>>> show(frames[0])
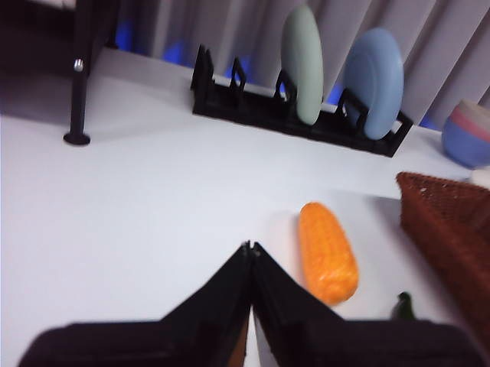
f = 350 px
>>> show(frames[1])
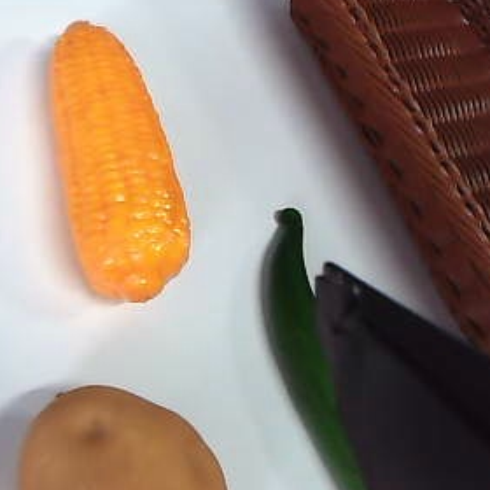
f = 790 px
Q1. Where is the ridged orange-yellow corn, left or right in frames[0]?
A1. Right.

